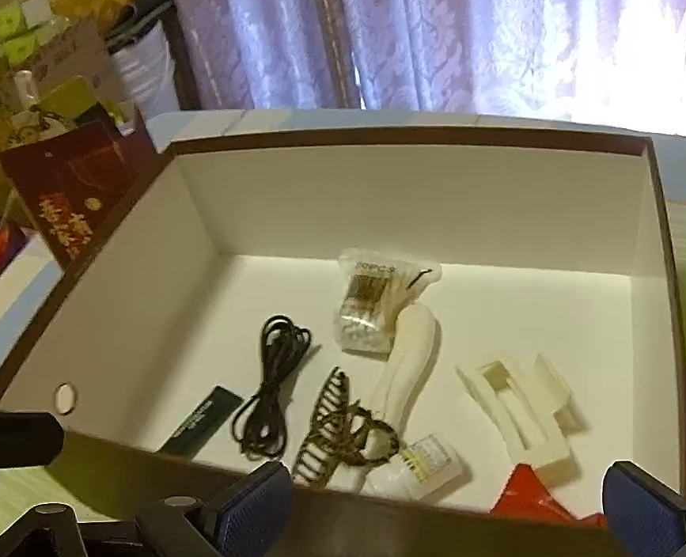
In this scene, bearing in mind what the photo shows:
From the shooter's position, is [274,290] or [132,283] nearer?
[132,283]

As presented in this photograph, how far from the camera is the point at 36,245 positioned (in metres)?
0.598

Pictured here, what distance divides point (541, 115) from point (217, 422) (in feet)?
4.348

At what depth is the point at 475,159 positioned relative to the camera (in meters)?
0.358

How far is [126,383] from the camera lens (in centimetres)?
38.9

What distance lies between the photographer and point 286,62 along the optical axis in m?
1.526

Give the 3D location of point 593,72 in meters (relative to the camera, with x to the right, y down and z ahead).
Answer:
(0.589, -0.516, 1.288)

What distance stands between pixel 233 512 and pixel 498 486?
0.760 ft

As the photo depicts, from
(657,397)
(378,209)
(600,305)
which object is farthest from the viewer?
(378,209)

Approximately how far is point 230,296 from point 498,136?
237mm

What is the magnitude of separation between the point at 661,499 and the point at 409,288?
0.314 meters

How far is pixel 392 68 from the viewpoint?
4.872ft

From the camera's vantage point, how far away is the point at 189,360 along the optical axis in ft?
1.386

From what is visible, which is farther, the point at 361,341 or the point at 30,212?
the point at 30,212

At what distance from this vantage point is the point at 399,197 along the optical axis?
0.399 meters

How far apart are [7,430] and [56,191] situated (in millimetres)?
285

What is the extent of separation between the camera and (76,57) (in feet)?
3.999

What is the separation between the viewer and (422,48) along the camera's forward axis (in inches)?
55.77

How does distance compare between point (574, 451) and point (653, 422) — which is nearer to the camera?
point (653, 422)

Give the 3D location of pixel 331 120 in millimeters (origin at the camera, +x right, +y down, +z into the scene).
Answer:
(-15, -173, 636)

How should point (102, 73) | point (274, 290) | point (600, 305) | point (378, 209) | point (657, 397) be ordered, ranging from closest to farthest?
point (657, 397), point (600, 305), point (378, 209), point (274, 290), point (102, 73)

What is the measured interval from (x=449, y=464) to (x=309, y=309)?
0.174 m

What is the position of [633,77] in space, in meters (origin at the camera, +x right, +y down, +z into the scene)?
(0.678, -0.501, 1.249)
